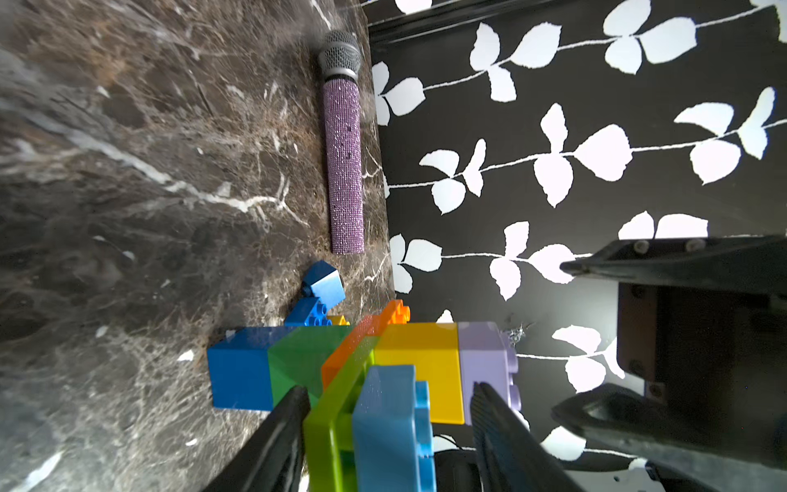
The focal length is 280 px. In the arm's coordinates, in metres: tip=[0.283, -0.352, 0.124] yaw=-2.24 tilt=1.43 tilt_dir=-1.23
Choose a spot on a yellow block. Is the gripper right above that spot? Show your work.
Yellow block: pixel (422, 345)
Going straight down, the gripper lands at: (386, 394)
Offset right in the image ≈ 0.026 m
Offset up in the image ≈ 0.019 m
Image right, in the arm's axes = (cos(yaw), sin(yaw)) = (cos(-2.24), sin(-2.24)) = (-0.620, -0.784)
Image up, in the arm's axes = (-sin(yaw), cos(yaw)) = (0.784, -0.620)
Move = offset right × image right + offset up × image up = 0.026 × (-0.620, -0.784) + 0.019 × (0.784, -0.620) = (-0.001, -0.032) m
Goal = tip + move = (0.283, -0.352) + (-0.001, -0.032) = (0.282, -0.384) m
Distance to move = √((-0.001)² + (-0.032)²) = 0.032 m
Lined up (within 0.02 m)? 0.032 ≥ 0.02, so no
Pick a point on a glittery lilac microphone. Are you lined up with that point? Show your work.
Glittery lilac microphone: pixel (340, 55)
Going straight down, the gripper lands at: (386, 394)
Offset right in the image ≈ 0.045 m (measured parallel to the ground, though from here the point appears left of the landing spot)
Offset up in the image ≈ 0.309 m
Image right, in the arm's axes = (cos(yaw), sin(yaw)) = (cos(-2.24), sin(-2.24)) = (-0.620, -0.784)
Image up, in the arm's axes = (-sin(yaw), cos(yaw)) = (0.784, -0.620)
Move = offset right × image right + offset up × image up = 0.045 × (-0.620, -0.784) + 0.309 × (0.784, -0.620) = (0.214, -0.227) m
Goal = tip + move = (0.283, -0.352) + (0.214, -0.227) = (0.497, -0.579) m
Distance to move = √(0.214² + (-0.227)²) = 0.312 m
Lined up (within 0.02 m)? 0.312 ≥ 0.02, so no
